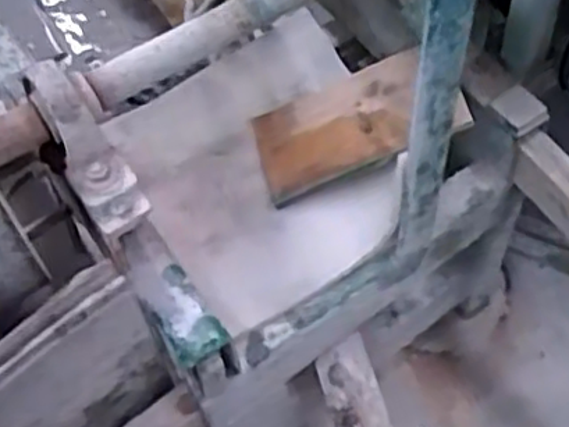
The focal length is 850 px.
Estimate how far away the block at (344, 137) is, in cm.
97.7
